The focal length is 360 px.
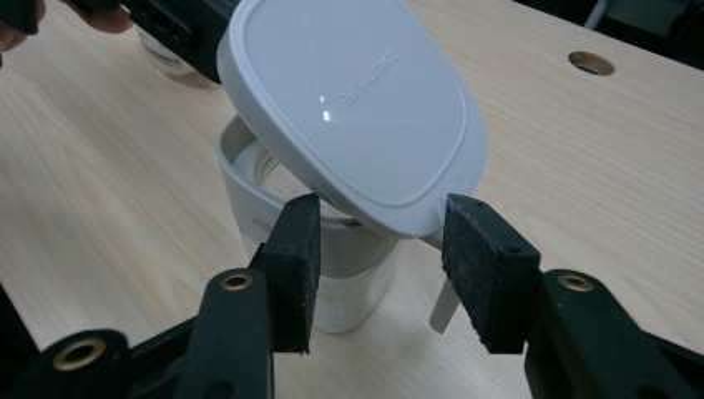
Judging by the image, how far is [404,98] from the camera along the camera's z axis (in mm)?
101

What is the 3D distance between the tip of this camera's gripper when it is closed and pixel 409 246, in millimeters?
126

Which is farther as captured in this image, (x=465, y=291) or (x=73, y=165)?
(x=73, y=165)

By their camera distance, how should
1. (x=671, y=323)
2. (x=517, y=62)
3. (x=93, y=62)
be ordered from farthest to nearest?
(x=517, y=62)
(x=93, y=62)
(x=671, y=323)

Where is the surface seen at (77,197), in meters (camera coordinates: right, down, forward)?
(-0.183, -0.001, 0.239)

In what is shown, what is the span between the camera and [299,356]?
0.185 m

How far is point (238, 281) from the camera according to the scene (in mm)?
67

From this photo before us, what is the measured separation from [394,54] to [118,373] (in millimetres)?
96

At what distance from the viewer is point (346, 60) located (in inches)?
3.64

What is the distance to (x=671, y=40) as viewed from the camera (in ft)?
3.037

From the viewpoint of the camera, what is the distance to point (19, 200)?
23.5 centimetres

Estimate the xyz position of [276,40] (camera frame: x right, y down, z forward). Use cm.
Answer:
(-1.8, -3.8, 8.7)

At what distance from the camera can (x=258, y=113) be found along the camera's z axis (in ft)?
0.270

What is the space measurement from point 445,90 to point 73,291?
22.0 cm

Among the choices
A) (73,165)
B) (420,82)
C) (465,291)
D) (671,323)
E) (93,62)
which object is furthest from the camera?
(93,62)

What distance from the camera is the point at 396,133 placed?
0.318 ft

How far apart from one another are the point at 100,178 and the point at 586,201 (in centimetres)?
35.1

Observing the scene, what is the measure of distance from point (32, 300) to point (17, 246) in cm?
4.1

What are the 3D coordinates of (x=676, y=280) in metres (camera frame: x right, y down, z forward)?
(0.209, 0.052, 0.230)

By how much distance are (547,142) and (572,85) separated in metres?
0.106

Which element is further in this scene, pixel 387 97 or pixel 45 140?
pixel 45 140

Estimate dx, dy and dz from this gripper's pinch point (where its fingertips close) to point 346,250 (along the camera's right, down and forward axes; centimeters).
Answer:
(-1.1, 1.0, 0.5)

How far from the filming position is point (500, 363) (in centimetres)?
19.0

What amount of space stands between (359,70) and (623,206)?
26.7 cm

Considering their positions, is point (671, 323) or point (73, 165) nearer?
point (671, 323)

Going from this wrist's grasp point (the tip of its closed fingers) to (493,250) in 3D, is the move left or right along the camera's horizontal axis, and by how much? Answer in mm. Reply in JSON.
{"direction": "right", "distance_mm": 19}

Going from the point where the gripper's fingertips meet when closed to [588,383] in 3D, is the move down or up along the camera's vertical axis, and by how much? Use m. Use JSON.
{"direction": "down", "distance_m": 0.018}
